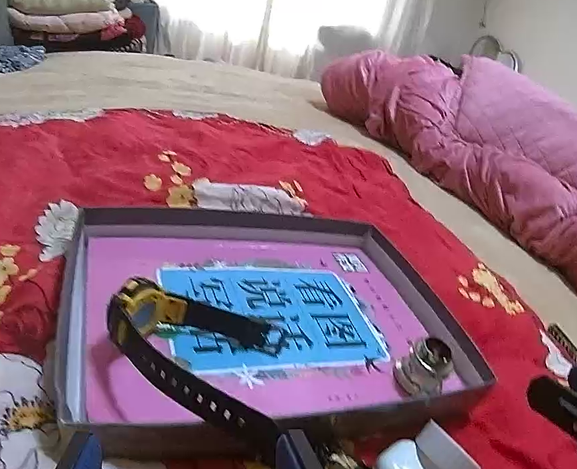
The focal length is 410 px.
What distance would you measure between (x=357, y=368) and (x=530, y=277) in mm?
516

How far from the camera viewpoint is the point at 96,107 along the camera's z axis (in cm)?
72.5

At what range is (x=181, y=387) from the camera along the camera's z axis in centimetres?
17.9

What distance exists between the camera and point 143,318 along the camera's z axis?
9.34 inches

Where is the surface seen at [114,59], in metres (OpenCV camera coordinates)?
(-0.606, -0.709, 1.384)

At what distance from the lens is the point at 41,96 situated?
0.760 meters

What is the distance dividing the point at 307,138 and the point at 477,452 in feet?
2.152

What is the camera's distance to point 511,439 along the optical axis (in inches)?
10.65

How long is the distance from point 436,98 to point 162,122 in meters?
0.721

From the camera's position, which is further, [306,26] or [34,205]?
[306,26]

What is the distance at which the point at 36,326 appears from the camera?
0.741 ft

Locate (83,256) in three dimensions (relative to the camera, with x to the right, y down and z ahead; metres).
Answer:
(-0.167, 0.013, 0.308)

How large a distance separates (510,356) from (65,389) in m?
0.418

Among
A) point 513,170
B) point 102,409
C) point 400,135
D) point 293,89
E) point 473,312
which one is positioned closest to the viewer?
point 102,409

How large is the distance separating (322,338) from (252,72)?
5.221 ft

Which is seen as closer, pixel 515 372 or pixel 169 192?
pixel 515 372

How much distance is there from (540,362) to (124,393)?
0.441 meters

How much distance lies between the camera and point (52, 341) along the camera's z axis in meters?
0.220

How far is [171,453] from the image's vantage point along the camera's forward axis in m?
0.181

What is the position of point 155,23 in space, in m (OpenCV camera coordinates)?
(-0.758, -1.445, 2.371)

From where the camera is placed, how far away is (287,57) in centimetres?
280.4

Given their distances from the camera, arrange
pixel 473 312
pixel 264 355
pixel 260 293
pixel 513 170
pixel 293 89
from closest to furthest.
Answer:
pixel 264 355 < pixel 260 293 < pixel 473 312 < pixel 513 170 < pixel 293 89

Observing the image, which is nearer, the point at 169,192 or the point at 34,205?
the point at 34,205
